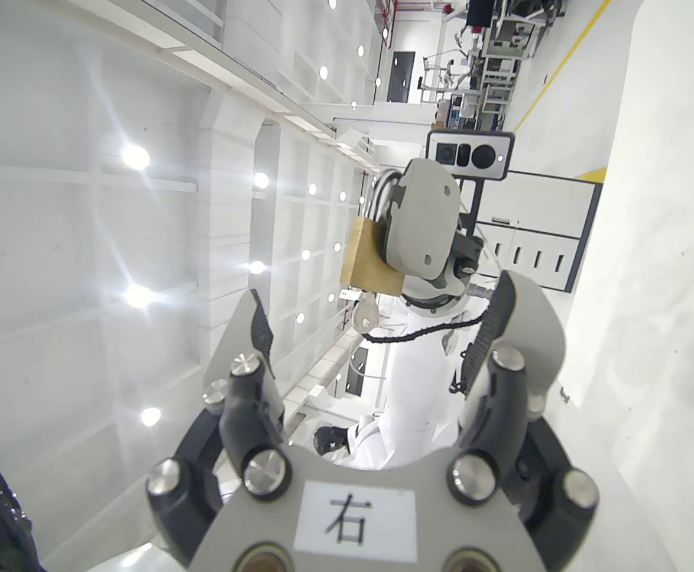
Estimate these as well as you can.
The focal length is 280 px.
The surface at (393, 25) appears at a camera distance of 6.60 m.
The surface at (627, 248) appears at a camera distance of 0.33 m.
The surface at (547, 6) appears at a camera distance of 2.94 m.
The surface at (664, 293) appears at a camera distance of 0.26 m.
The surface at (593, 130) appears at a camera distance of 1.91 m.
